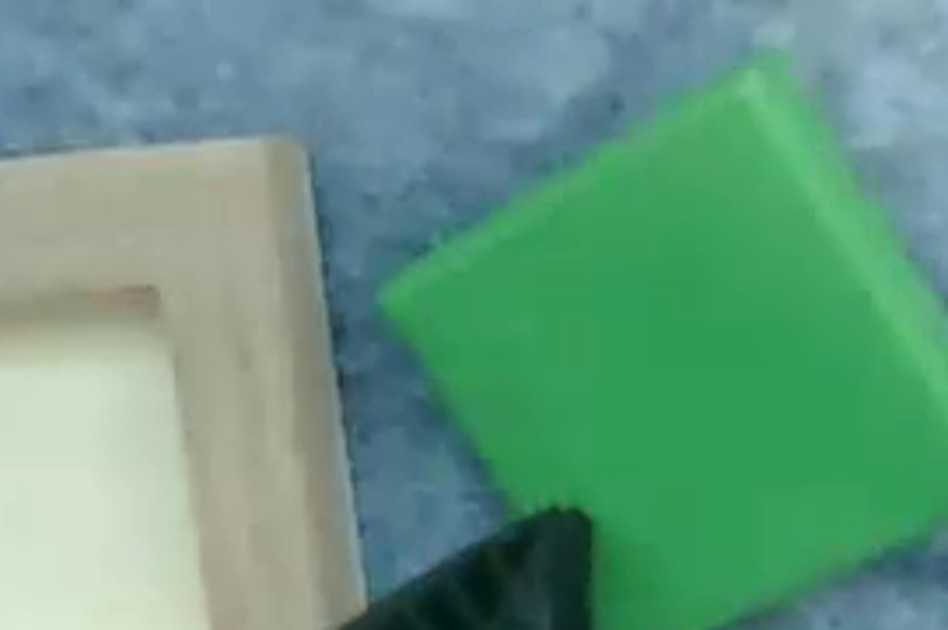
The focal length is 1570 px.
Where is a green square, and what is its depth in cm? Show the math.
Position in the image: (701, 341)
Endpoints: (578, 167), (829, 579)
Apparent span = sqrt((829 - 578)^2 + (579 - 167)^2) = 482 px
Physical span ≈ 3.5 cm
Distance = focal length * physical span / apparent span = 1570 * 3.5 / 482 = 11.4 cm
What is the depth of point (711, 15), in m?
0.120
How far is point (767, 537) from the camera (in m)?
0.117
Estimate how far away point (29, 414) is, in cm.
12.7
